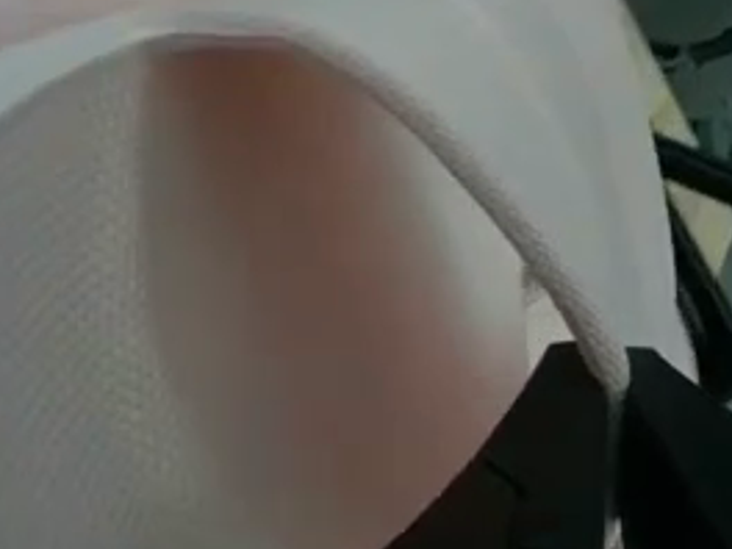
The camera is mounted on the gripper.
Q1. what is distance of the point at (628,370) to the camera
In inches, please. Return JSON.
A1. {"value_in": 3.7}

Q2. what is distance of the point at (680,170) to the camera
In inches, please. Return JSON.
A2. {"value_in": 21.7}

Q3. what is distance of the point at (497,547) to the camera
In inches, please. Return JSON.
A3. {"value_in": 2.4}

